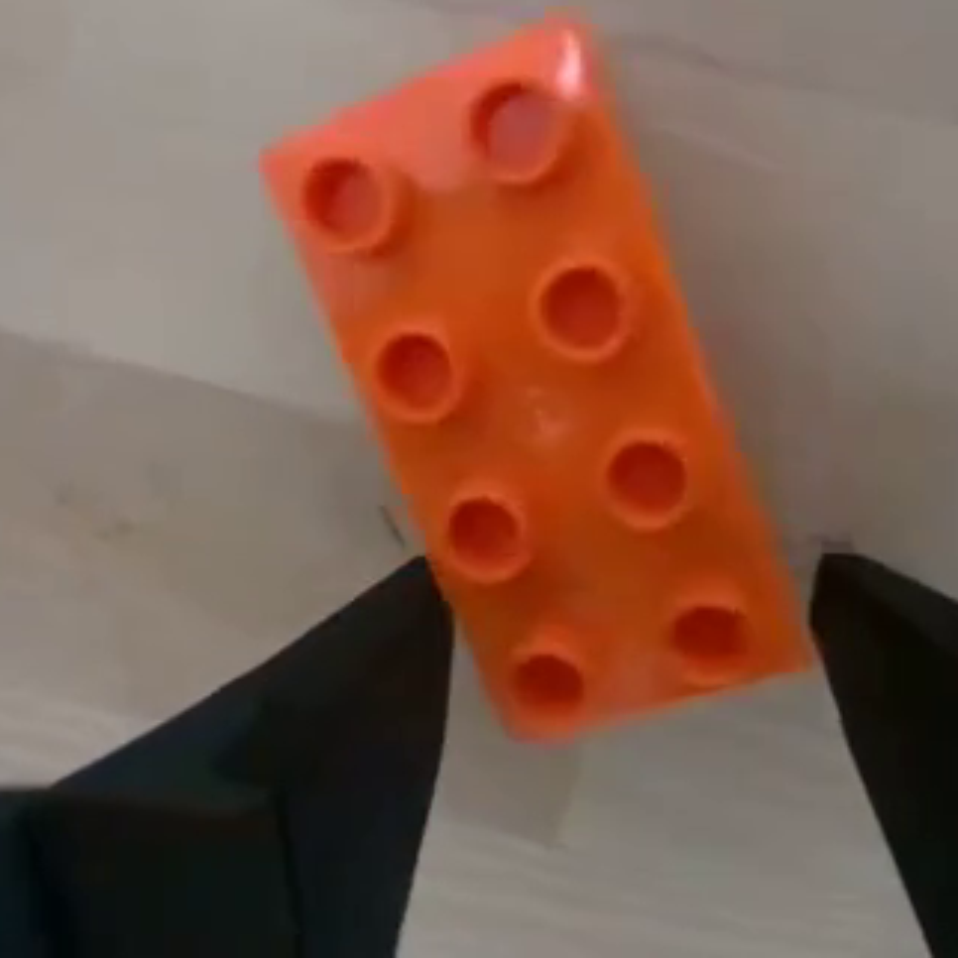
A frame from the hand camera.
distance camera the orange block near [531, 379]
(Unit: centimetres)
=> 8.6 cm
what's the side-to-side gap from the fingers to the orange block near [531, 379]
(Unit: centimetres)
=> left 1.2 cm
